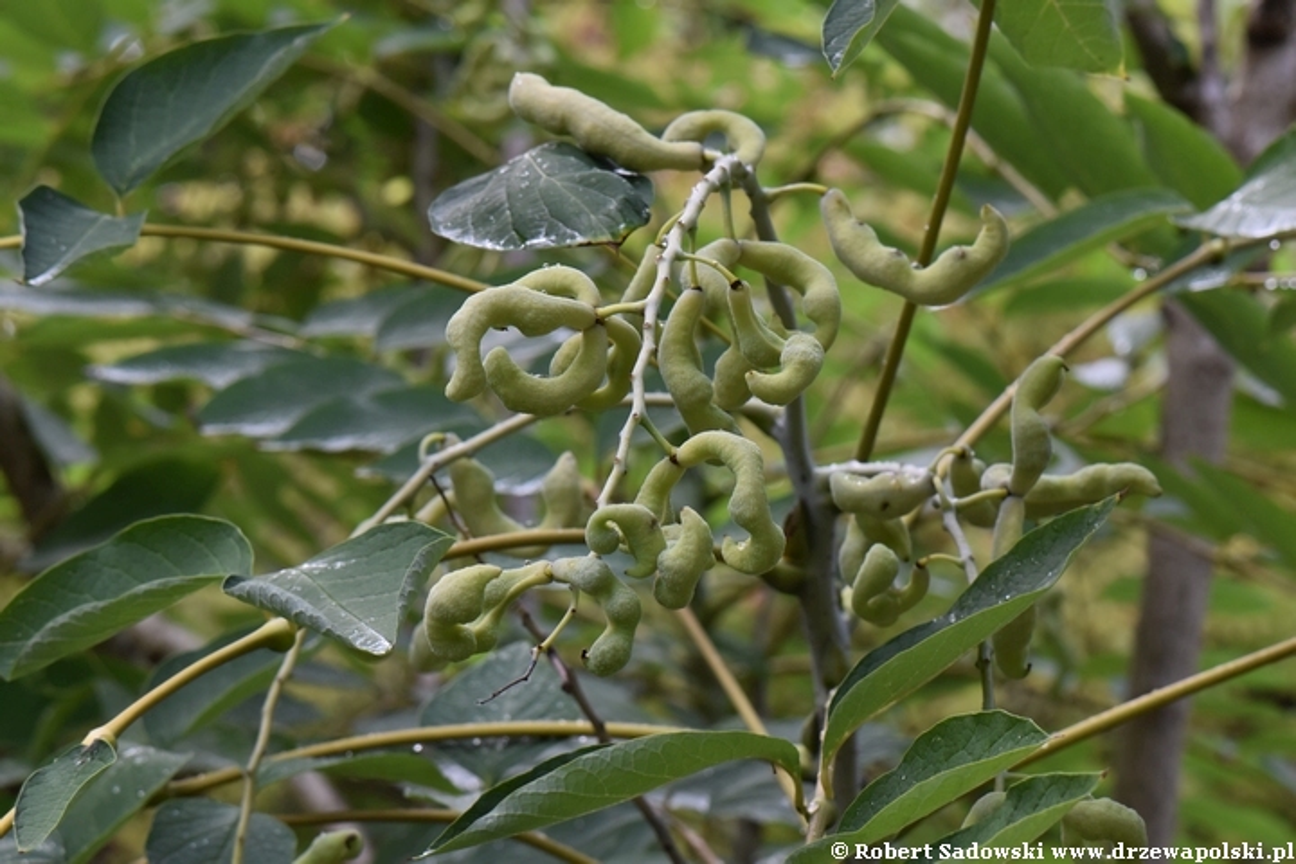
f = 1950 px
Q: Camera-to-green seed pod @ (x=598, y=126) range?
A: The depth is 667mm.
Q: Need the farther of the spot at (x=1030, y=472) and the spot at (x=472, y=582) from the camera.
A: The spot at (x=1030, y=472) is the more distant one.
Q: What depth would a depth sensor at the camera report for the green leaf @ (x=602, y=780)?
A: Close to 573mm.
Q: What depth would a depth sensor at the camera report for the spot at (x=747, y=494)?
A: It's roughly 560mm from the lens.
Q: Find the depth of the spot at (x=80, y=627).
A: It's roughly 627mm from the lens.
